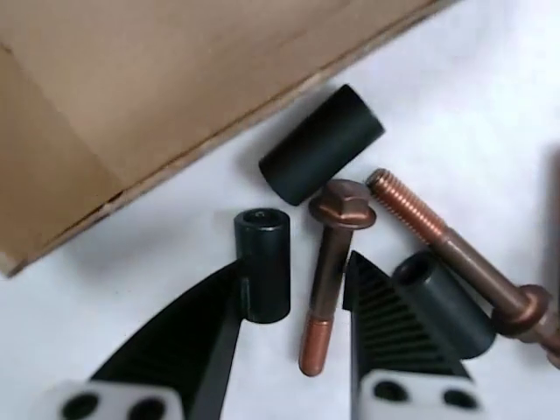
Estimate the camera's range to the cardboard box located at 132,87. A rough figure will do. 12 cm
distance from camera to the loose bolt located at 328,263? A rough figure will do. 13 cm
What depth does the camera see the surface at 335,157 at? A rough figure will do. 11 cm
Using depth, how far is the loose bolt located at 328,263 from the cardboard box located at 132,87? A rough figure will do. 8 cm
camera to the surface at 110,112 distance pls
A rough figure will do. 12 cm
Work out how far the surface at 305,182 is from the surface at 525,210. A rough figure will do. 8 cm
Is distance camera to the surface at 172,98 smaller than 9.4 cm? no
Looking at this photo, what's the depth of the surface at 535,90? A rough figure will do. 12 cm
